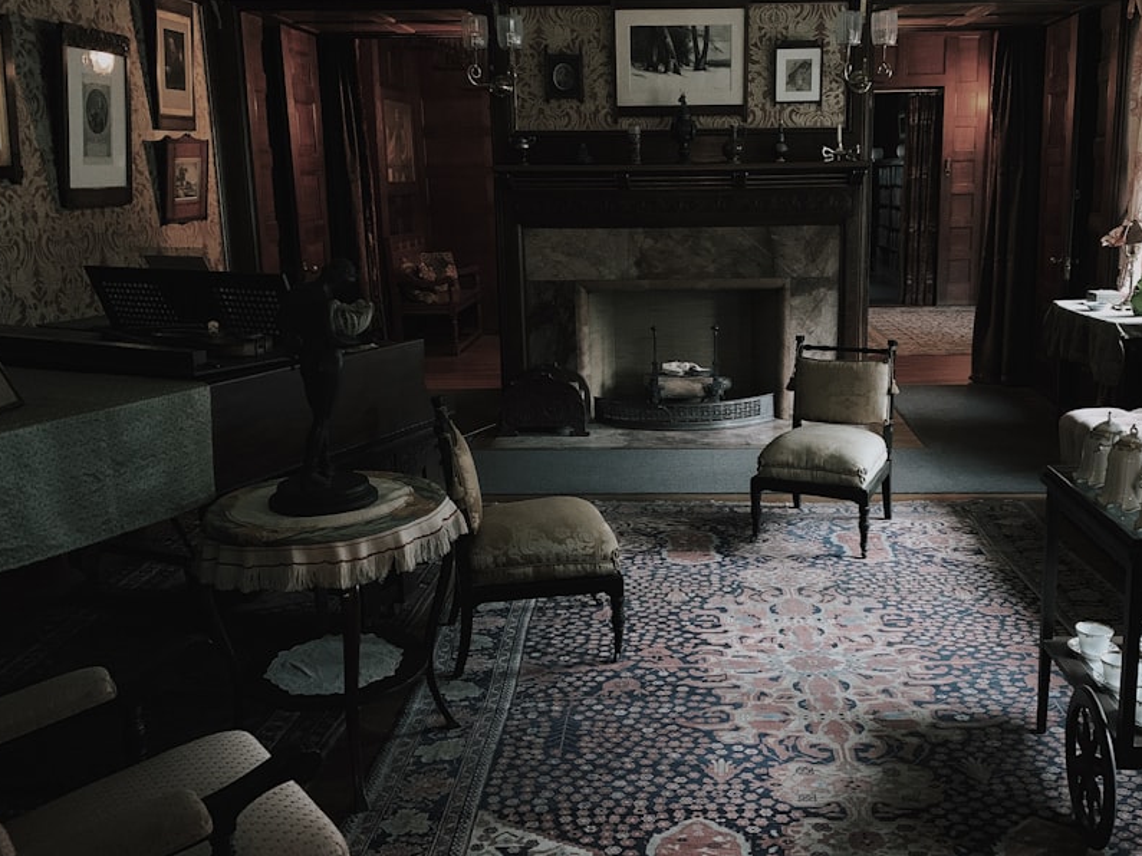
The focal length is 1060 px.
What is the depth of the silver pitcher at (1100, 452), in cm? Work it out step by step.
Opposite edges: (1111, 415), (1084, 485)
True span ≈ 22.6 cm
Apparent span = √((1111 - 1084)² + (485 - 415)²) = 75 px
Distance from the camera = focal length × true span / apparent span = 1060 × 22.6 / 75 = 319.4 cm
